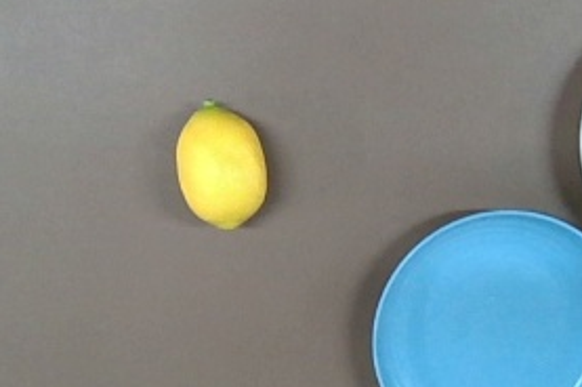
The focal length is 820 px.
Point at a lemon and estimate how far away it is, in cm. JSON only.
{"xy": [219, 154], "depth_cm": 56.1}
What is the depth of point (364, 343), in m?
0.64
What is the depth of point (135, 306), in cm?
63.4
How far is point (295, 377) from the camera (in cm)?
63.8
